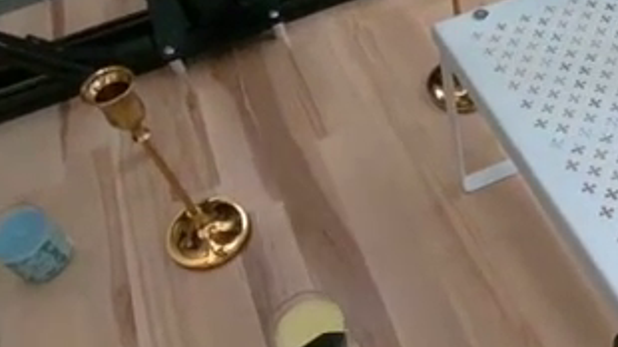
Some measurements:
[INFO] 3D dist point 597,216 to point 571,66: 10.1 centimetres
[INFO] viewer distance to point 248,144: 59.8 centimetres
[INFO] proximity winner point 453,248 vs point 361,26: point 453,248
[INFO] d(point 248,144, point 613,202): 37.1 centimetres
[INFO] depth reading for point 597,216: 28.1 centimetres
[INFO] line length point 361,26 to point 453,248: 28.5 centimetres
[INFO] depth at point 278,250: 51.3 centimetres
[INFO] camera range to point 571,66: 34.3 centimetres
